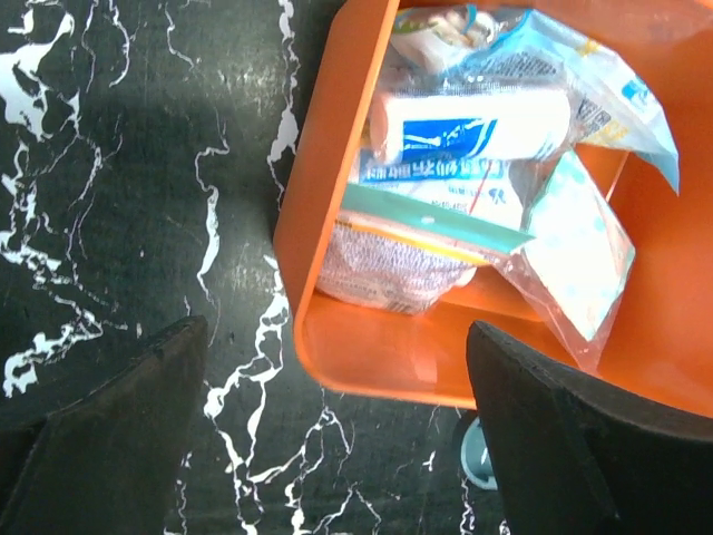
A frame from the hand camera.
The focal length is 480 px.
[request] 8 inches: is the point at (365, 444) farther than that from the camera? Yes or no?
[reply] Yes
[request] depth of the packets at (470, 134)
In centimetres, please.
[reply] 20.2 centimetres
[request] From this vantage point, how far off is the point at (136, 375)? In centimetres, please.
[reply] 9.5 centimetres
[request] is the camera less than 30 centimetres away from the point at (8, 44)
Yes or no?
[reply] Yes
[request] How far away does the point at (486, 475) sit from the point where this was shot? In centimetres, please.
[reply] 36.1 centimetres
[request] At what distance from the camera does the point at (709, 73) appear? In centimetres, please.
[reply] 21.4 centimetres
